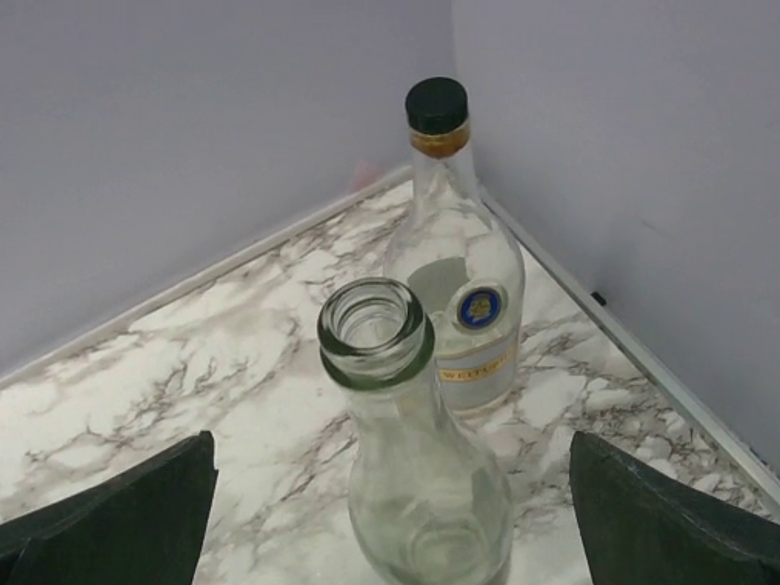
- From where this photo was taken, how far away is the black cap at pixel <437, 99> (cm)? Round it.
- Looks like 27cm.
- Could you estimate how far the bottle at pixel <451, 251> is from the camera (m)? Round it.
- It's 0.33m away.
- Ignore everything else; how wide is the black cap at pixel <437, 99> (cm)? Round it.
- 3cm
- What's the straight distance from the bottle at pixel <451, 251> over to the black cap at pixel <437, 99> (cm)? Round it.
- Roughly 8cm in a straight line.
